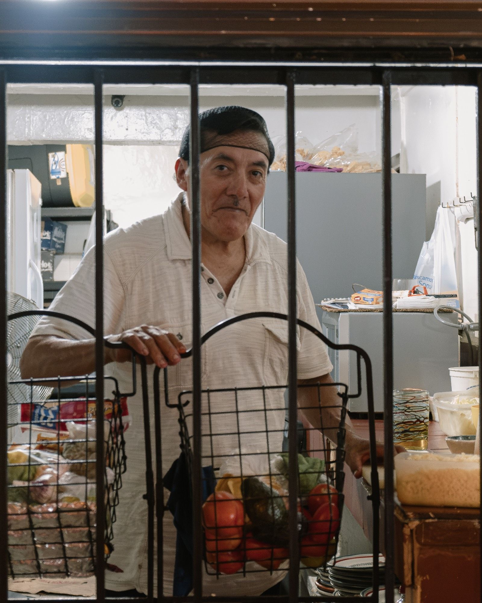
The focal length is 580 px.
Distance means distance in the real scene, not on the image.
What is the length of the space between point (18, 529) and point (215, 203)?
3.09 feet

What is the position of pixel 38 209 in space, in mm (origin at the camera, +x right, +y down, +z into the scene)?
(-1470, -670, 4199)

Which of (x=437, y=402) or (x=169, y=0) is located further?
(x=437, y=402)

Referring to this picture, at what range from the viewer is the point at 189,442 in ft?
2.27

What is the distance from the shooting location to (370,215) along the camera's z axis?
339cm

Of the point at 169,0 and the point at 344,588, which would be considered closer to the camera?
the point at 169,0

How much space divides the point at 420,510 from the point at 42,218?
15.9ft

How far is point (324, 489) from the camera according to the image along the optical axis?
64 centimetres

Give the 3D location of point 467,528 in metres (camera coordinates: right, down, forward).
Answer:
(0.23, 0.23, 0.58)

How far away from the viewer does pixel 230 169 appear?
4.66ft

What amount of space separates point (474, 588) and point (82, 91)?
3.89m

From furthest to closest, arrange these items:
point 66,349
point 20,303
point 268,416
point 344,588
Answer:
point 20,303
point 344,588
point 268,416
point 66,349

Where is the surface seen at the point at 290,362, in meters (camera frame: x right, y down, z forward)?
(0.04, 0.05, 0.48)

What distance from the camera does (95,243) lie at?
1.65 ft

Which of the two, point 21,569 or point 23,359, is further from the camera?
point 23,359

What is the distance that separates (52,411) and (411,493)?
223 cm

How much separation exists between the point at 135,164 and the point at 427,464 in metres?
5.12

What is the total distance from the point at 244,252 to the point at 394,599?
1.10 meters

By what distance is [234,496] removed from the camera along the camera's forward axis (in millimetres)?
637

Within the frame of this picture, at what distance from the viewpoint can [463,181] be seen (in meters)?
3.06

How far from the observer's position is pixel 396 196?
348 centimetres

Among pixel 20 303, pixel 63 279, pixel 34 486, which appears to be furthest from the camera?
pixel 63 279

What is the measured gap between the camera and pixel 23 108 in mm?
4133
